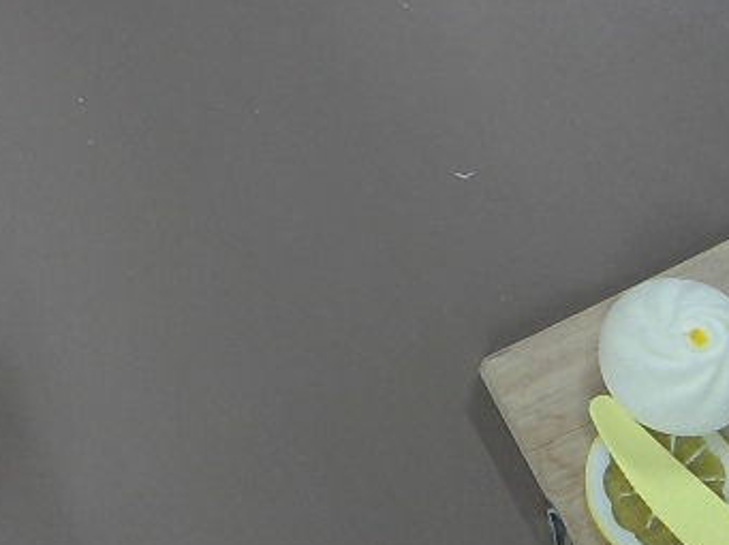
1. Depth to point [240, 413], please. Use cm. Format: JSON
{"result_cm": 42.9}
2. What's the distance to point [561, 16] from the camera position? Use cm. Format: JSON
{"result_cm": 47.7}
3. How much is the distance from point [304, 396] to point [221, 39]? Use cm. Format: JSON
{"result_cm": 18.3}
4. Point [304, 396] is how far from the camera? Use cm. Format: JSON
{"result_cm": 43.0}
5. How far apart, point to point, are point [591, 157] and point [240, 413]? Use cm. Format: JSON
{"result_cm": 19.3}
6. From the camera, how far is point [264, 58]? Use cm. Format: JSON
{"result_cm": 48.0}
